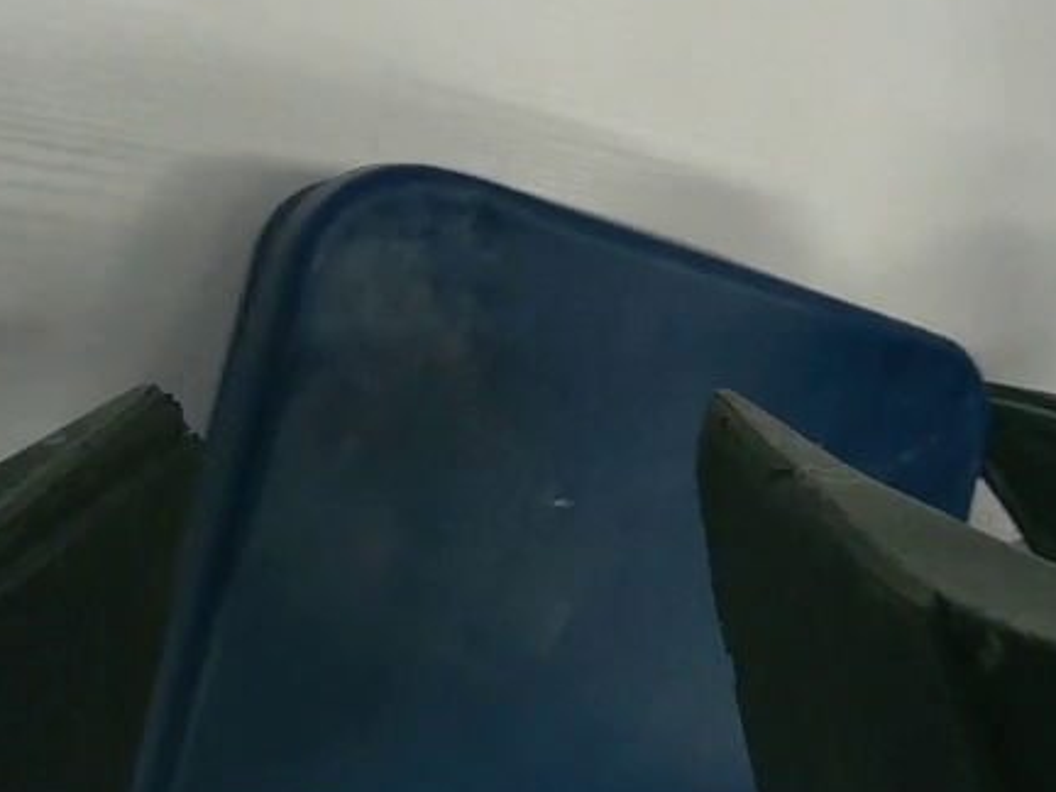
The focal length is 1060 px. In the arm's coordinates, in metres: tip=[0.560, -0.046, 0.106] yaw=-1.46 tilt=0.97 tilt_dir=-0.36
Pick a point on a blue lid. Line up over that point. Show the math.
Blue lid: at (443, 695)
Spot straight below the gripper: (340, 380)
Gap right in the picture ≈ 0.020 m
Gap up in the picture ≈ -0.058 m
Picture right, in the arm's axes = (cos(yaw), sin(yaw)) = (cos(-1.46), sin(-1.46)) = (0.111, -0.994)
Picture up, in the arm's axes = (-sin(yaw), cos(yaw)) = (0.994, 0.111)
Move = gap right * picture right + gap up * picture up = 0.020 * (0.111, -0.994) + (-0.058) * (0.994, 0.111) = (-0.055, -0.026) m
Goal = tip + move = (0.560, -0.046) + (-0.055, -0.026) = (0.505, -0.072) m
Distance to move = sqrt((-0.055)^2 + (-0.026)^2) = 0.061 m
Lined up before moving (within 0.02 m)? 0.061 >= 0.02, so no
